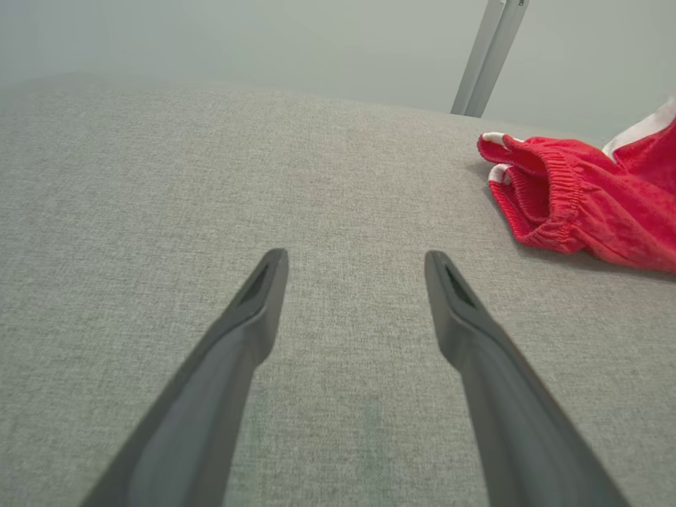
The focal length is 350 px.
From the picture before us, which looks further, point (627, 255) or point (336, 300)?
point (627, 255)

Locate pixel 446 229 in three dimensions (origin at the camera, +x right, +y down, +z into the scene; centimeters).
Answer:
(7.4, -1.7, 22.9)

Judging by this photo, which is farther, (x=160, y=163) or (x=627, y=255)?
(x=160, y=163)

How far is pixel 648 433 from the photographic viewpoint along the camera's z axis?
6.13 inches

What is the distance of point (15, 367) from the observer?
0.461ft

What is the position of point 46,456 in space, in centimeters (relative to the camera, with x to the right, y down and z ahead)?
(-10.7, 7.5, 12.3)

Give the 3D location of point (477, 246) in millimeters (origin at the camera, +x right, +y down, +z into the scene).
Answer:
(91, -5, 220)

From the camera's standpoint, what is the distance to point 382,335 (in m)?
0.171

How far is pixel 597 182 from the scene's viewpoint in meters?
0.204

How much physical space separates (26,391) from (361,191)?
0.207 m

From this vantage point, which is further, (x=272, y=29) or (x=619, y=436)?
(x=272, y=29)

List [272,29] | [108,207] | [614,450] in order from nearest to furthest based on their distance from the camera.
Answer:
[614,450], [108,207], [272,29]

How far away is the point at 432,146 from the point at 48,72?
2.605 feet

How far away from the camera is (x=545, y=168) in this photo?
21.6 cm

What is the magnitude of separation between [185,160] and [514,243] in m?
0.239

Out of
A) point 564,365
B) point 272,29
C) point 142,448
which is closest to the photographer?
point 142,448

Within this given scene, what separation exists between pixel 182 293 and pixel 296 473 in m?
0.098

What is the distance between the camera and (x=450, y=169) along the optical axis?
28.6 centimetres

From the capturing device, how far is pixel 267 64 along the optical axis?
2.119 feet

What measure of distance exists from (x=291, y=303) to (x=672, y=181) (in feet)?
0.919

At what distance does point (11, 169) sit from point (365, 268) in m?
0.249

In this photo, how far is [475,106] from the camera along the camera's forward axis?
70.4cm

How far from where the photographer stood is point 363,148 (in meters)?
0.293
